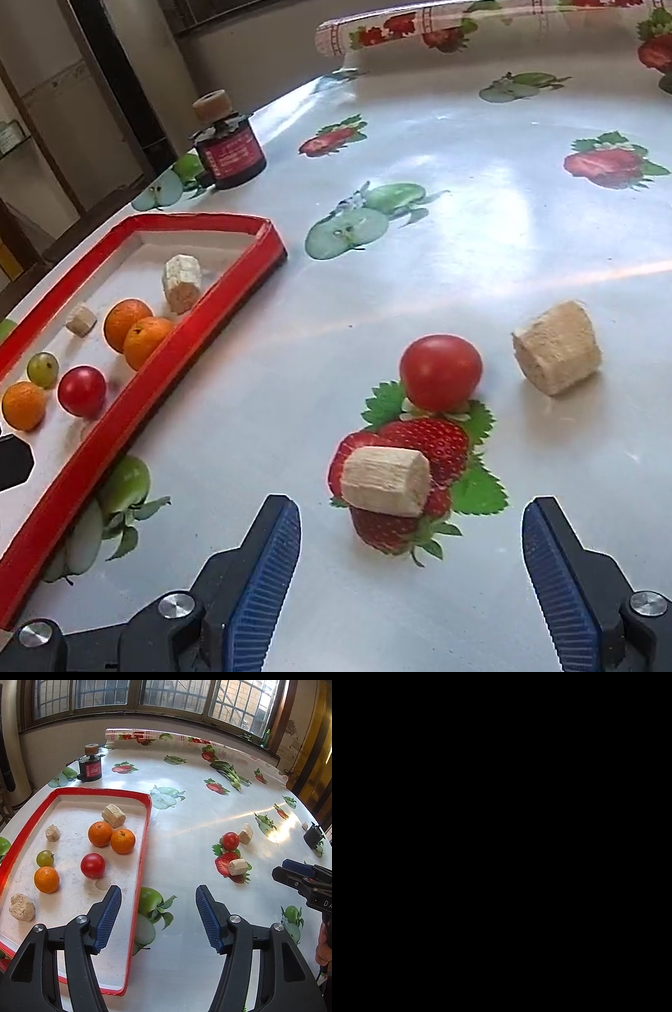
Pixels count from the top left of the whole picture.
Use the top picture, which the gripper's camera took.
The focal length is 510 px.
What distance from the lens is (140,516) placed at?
22.8cm

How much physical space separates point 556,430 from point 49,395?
336mm

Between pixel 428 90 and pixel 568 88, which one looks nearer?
pixel 568 88

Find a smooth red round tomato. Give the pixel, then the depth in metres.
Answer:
(441, 373), 0.195 metres

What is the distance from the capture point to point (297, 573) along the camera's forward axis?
181 mm

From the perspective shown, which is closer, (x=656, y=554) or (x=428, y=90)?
(x=656, y=554)

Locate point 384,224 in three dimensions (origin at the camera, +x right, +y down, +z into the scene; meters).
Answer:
(0.031, -0.074, 0.329)

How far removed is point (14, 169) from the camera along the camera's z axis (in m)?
1.729

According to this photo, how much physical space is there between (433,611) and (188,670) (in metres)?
0.113

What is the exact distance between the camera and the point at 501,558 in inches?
6.18

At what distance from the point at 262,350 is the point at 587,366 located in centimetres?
17.1

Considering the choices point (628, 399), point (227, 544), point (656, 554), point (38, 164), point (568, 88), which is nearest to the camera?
point (656, 554)

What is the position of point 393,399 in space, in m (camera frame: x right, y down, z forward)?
(0.025, 0.028, 0.224)

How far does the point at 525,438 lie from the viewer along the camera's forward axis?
18.7cm

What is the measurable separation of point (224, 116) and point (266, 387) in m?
0.299

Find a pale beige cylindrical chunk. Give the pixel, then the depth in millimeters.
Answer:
(387, 482), 172 millimeters

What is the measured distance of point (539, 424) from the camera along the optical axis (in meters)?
0.189

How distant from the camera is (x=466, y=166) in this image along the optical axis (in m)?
0.351

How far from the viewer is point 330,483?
8.08 inches
